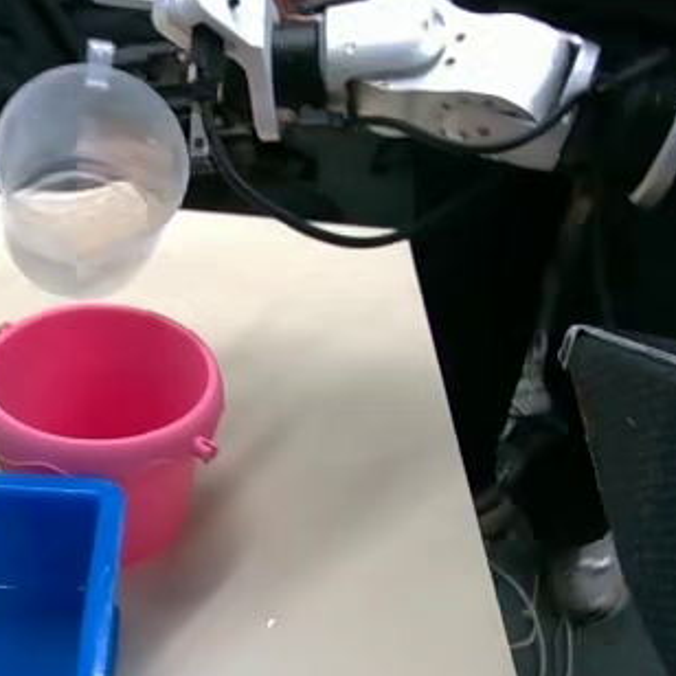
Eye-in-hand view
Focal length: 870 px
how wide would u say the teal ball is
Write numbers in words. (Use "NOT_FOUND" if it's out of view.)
NOT_FOUND
